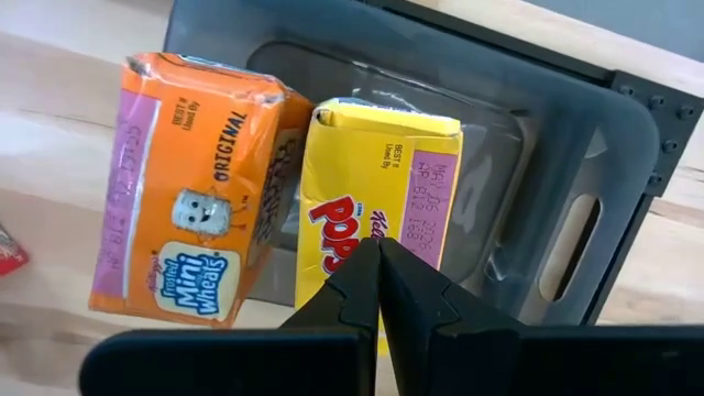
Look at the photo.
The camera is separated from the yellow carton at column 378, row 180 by 114 millimeters.
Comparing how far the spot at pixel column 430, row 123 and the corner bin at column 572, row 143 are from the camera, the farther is the corner bin at column 572, row 143.
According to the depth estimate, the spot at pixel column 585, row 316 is 240 millimeters from the camera.
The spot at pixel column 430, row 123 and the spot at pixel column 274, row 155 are 50 millimeters apart.
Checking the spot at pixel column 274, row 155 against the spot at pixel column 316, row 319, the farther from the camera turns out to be the spot at pixel column 274, row 155.
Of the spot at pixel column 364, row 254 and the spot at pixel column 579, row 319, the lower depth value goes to the spot at pixel column 364, row 254.
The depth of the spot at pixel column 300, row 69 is 208 millimeters.
